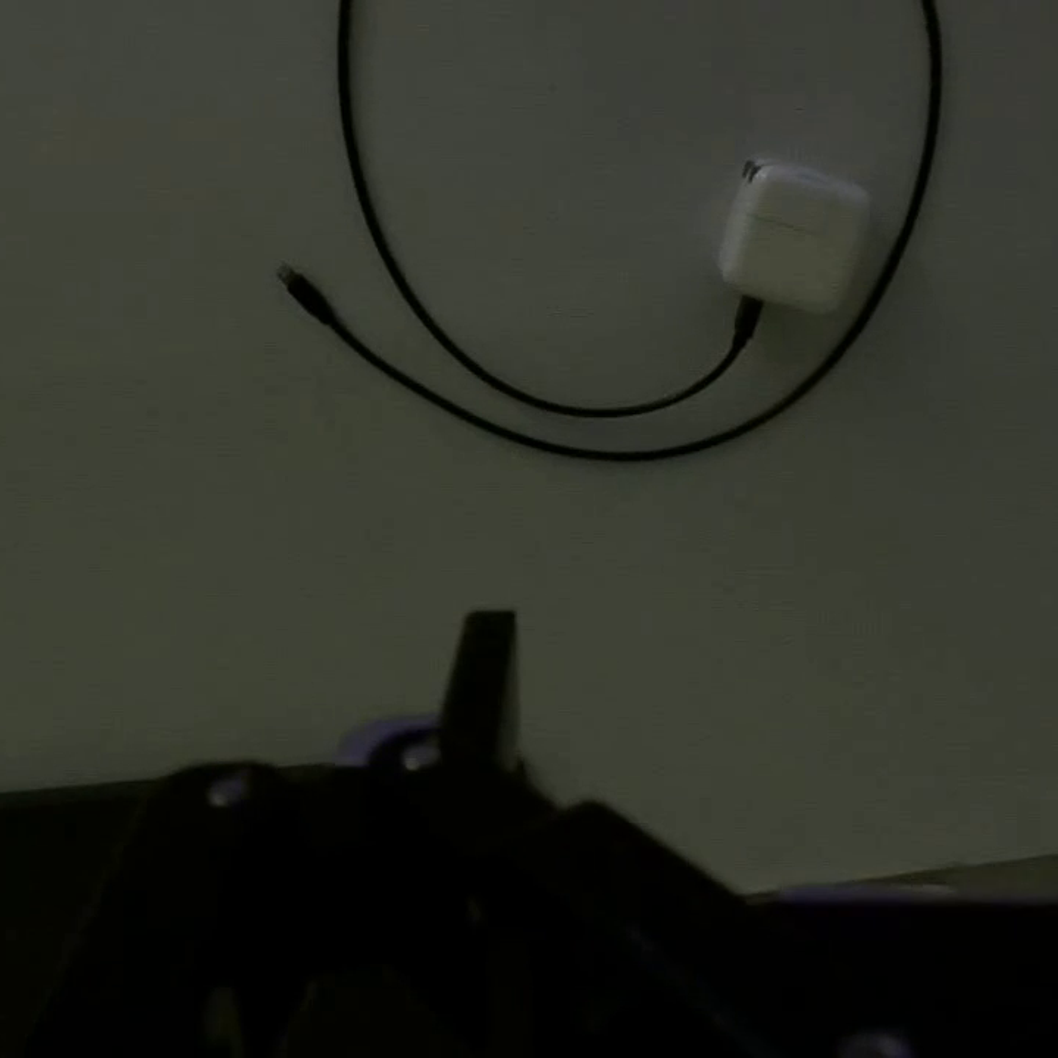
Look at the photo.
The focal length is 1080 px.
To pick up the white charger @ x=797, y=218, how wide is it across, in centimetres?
Roughly 4.8 cm.
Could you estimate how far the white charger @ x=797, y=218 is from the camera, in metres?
Roughly 0.380 m.
